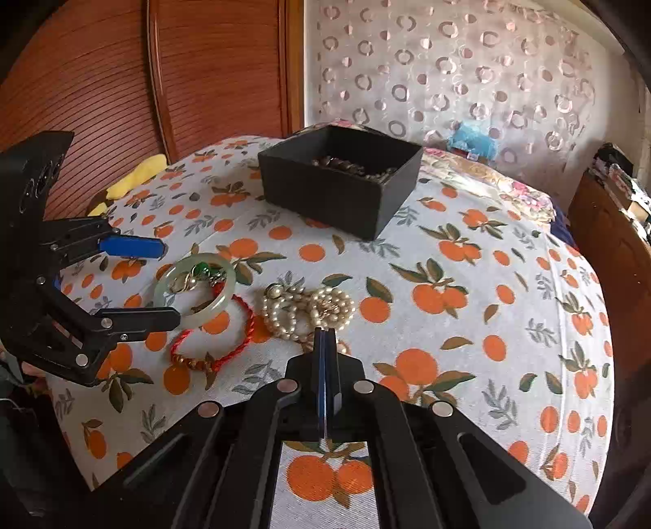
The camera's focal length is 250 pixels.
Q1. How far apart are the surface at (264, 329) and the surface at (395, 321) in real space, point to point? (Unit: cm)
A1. 8.7 centimetres

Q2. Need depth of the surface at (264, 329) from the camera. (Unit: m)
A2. 0.158 metres

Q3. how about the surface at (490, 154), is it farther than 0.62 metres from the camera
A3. yes

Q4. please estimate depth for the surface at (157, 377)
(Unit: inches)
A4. 5.1 inches

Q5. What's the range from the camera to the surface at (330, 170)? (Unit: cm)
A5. 18.5 centimetres

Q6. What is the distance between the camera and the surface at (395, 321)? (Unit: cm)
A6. 16.1 centimetres

